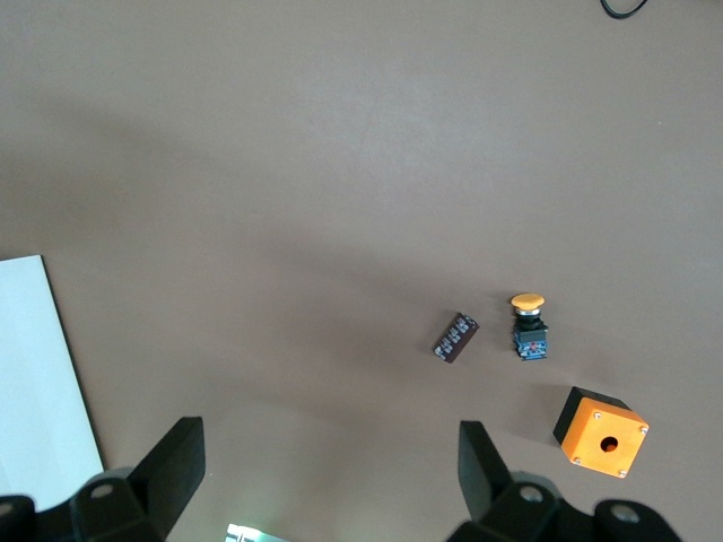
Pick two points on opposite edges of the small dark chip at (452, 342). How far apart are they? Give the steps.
Real size ≈ 6.5 cm
Edges: (441, 359), (470, 317)
Size in the image = √((470 − 441)² + (359 − 317)²) = 51 px
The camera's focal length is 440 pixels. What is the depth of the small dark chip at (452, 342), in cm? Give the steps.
Depth = focal length × real size ÷ size in the image = 440 × 6.5 ÷ 51 = 56.1 cm
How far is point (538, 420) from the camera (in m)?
0.596
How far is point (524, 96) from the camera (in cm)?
51.7
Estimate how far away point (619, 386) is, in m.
0.579
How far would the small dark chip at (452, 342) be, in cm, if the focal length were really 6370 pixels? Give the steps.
Depth = focal length × real size ÷ size in the image = 6370 × 6.5 ÷ 51 = 811.9 cm
